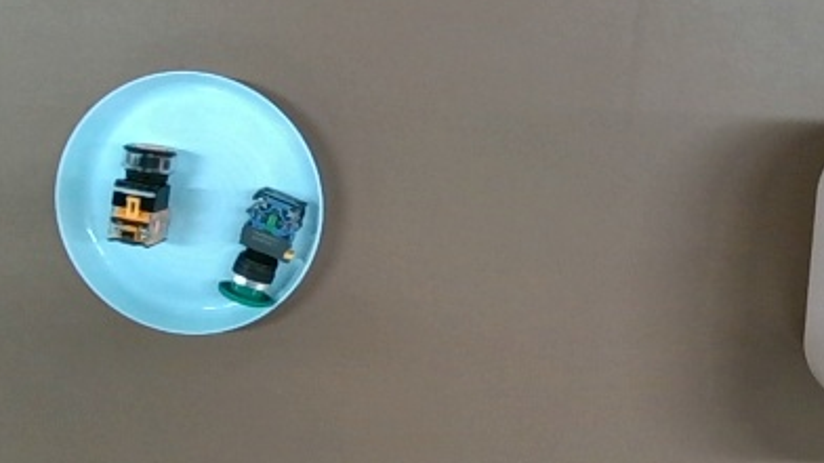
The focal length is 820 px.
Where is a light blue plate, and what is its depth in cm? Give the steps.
Location: (234, 142)
Edges: (55, 203), (322, 203)
Span in pixels = 322 − 55 = 267 px
Real span ≈ 18.4 cm
Depth = focal length × real span / span in pixels = 820 × 18.4 / 267 = 56.5 cm
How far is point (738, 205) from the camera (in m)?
0.587
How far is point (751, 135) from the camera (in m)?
0.581
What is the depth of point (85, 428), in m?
0.601
